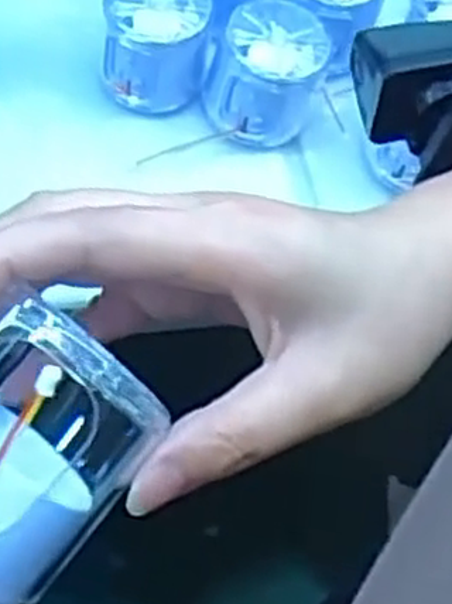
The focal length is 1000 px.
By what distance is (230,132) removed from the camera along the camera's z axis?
0.515 meters

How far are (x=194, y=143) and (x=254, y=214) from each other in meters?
0.293

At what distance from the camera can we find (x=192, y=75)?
533 millimetres

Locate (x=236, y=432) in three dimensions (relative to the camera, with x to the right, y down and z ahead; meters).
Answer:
(0.002, 0.030, 0.232)

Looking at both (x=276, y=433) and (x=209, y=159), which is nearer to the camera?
(x=276, y=433)

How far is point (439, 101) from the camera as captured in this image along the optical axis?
28.4 cm

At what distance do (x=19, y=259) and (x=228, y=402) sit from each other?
6.0 cm

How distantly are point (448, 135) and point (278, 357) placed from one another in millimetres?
92

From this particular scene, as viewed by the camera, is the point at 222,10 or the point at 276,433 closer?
the point at 276,433

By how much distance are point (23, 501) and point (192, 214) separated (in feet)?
0.242

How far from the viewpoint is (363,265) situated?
0.794 feet

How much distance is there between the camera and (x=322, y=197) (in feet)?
1.754

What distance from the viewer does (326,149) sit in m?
0.533

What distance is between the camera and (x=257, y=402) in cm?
23.4

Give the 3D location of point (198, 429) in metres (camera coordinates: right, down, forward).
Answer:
(-0.007, 0.029, 0.233)

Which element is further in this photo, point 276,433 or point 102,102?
point 102,102

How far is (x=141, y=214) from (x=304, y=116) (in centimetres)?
31.9

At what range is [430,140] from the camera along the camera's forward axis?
295 millimetres

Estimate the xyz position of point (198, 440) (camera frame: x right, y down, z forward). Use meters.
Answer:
(-0.007, 0.032, 0.233)

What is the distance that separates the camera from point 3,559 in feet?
0.703

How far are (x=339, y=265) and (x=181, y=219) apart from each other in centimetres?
4.0
